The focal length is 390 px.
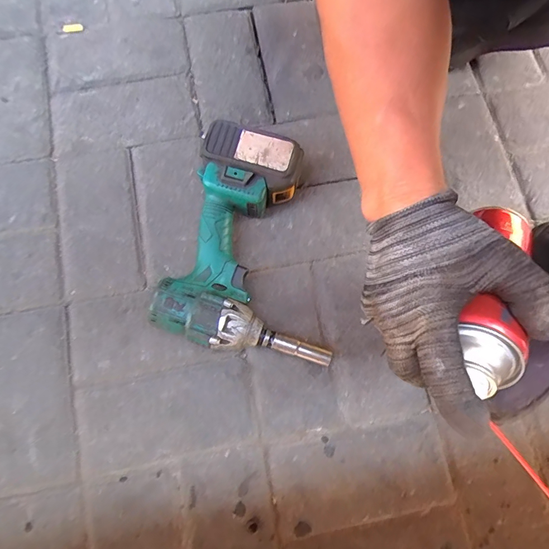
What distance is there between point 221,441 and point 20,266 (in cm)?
32.0

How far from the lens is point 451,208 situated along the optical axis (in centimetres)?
24.6

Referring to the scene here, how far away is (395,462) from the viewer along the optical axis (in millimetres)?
426

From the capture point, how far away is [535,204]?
1.644 ft

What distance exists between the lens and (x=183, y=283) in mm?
418

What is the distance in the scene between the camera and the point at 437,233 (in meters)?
0.24

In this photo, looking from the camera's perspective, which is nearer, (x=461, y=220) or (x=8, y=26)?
(x=461, y=220)

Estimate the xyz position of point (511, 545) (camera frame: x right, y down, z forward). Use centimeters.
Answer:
(25.3, 28.9, 41.1)

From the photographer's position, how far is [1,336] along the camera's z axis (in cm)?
44.5

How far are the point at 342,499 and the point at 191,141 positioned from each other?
0.47m

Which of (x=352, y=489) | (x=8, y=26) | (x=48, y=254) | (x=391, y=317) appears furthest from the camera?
(x=8, y=26)

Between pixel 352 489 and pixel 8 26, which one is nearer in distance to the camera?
pixel 352 489

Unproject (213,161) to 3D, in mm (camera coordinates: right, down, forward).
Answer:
(-67, -125, 427)

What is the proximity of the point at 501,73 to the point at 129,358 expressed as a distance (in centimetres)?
63.4

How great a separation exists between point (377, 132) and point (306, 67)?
330 millimetres

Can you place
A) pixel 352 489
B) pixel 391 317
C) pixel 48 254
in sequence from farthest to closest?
pixel 48 254, pixel 352 489, pixel 391 317

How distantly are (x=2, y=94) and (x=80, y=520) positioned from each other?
0.55 metres

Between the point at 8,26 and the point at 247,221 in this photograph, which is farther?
the point at 8,26

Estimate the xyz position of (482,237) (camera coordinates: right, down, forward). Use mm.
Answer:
(126, -23, 233)

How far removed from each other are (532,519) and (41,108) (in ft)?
2.53

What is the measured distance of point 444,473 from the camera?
0.42 meters

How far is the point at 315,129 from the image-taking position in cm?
51.9

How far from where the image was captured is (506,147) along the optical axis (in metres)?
0.52
